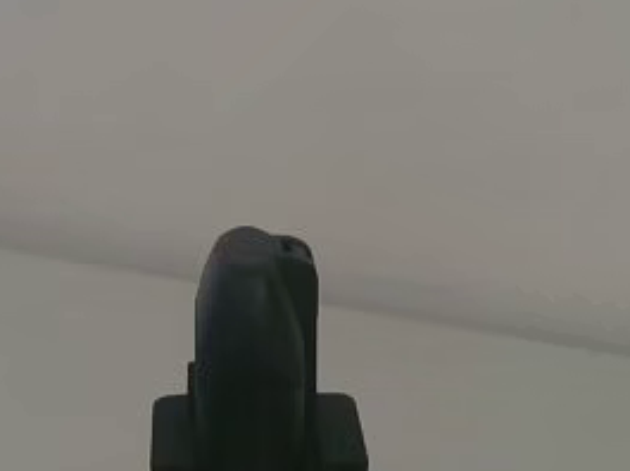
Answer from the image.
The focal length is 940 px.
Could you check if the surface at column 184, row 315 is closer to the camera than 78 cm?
yes
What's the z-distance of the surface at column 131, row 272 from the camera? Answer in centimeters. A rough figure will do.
around 55 cm
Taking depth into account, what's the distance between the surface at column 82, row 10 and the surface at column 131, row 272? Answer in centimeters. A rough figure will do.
around 15 cm
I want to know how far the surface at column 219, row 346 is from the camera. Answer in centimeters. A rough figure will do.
around 15 cm
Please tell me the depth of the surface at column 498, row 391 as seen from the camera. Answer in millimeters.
around 451 mm
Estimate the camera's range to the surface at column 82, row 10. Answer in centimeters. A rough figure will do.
around 50 cm
